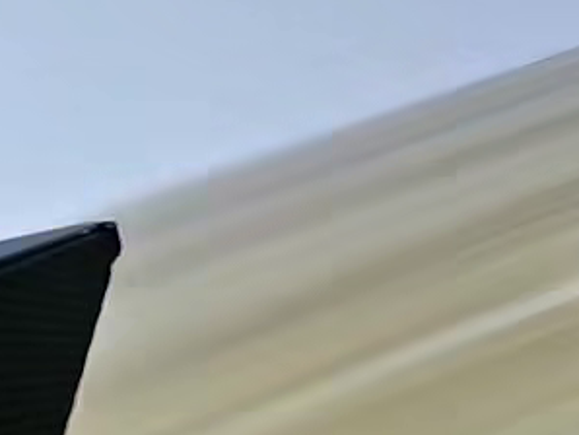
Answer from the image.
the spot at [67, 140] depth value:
52.5 centimeters
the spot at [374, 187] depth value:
45.5 centimeters
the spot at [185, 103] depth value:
52.6 centimeters
